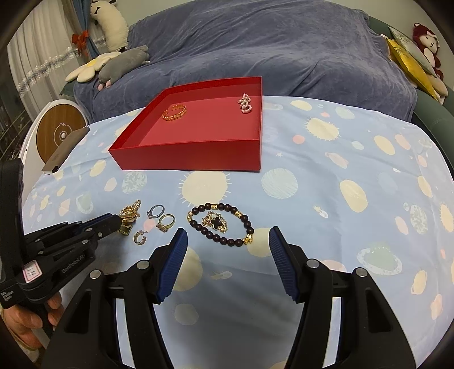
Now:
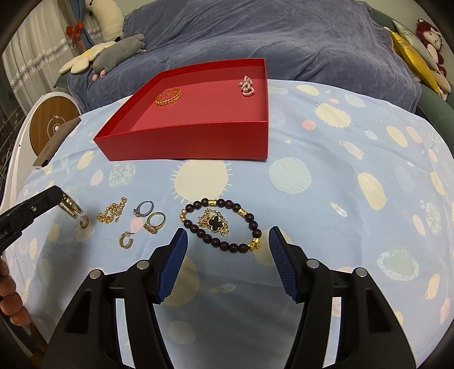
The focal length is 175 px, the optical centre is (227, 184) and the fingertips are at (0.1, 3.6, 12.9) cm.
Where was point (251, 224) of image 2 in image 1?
[245, 223]
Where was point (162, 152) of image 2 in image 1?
[169, 164]
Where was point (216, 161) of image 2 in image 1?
[217, 172]
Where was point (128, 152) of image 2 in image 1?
[139, 163]
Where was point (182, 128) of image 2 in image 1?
[189, 144]
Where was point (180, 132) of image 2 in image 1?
[186, 148]
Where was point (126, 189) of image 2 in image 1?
[138, 194]
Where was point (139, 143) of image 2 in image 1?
[150, 155]
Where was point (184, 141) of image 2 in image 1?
[190, 155]
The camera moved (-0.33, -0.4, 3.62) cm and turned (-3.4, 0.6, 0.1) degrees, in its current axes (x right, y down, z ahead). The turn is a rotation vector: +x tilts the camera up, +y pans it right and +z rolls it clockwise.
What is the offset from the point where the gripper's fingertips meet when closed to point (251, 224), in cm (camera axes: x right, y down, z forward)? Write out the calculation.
Match in image 1: (245, 223)
Lens distortion: small
Corrected for the turn = (245, 223) rotated by (3.4, -0.6, -0.1) degrees = (243, 212)
Disparity in y = 212 - 224 = -12 px
Pixels from centre = 212 - 184 = 28 px
Depth = (focal length × move down - pixels from centre × move ahead) / disparity = (175 × (-0.4) - 28 × 3.62) / (-12) = (-70 - 101.36) / (-12) = -171.36 / (-12) = 14.3 cm
Right of the camera = (x - centre x) × depth / focal length = (251 - 227) × 14.3 / 175 = 2.0 cm
Down from the camera = (y - centre y) × depth / focal length = (224 - 184) × 14.3 / 175 = 3.3 cm
Offset = (right, down, depth) - fingertips = (2.0, 3.3, 14.3) - (0.1, 3.6, 12.9) = (1.9, -0.3, 1.4) cm
Is that point where the fingertips would close? maybe
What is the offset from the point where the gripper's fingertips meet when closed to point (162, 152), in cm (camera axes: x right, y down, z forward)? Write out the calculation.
Match in image 1: (169, 164)
Lens distortion: small
Corrected for the turn = (169, 164) rotated by (3.4, -0.6, -0.1) degrees = (166, 153)
Disparity in x = 166 - 162 = 4 px, too small to triangulate
Depth by eye ≈ 20.1 cm
Right of the camera ≈ -7.9 cm
Down from the camera ≈ -3.8 cm
Offset = (right, down, depth) - fingertips = (-7.9, -3.8, 20.1) - (0.1, 3.6, 12.9) = (-8.0, -7.4, 7.2) cm
Is that point where the fingertips would close? no
